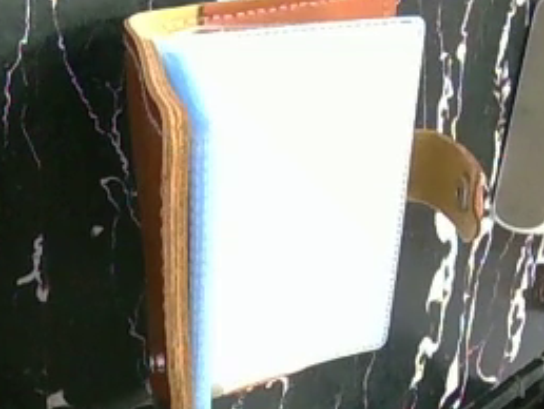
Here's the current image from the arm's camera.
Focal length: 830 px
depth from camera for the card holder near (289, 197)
7.6 inches
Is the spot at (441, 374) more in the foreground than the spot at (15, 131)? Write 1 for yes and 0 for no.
0
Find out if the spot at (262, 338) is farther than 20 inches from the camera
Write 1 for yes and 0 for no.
0
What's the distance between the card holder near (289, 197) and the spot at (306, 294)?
1.1 inches
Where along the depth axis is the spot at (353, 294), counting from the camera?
8.5 inches
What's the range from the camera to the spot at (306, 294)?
8.2 inches
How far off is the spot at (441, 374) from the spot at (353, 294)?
7.6 inches
